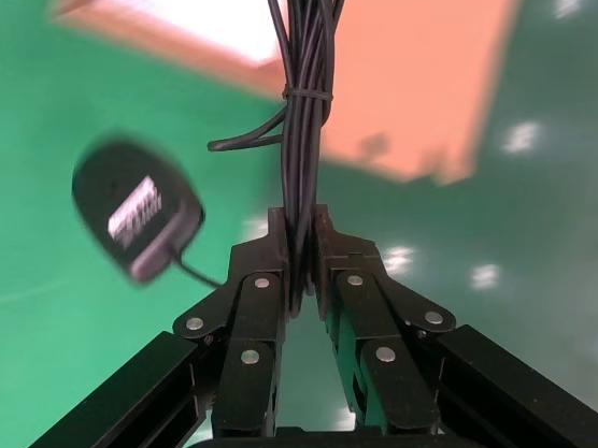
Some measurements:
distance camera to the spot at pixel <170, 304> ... 39.2 cm
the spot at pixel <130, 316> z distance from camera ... 37.1 cm
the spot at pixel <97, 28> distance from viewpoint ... 30.9 cm
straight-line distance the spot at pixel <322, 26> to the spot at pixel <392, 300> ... 7.5 cm
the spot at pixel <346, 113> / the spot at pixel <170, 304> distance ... 21.9 cm
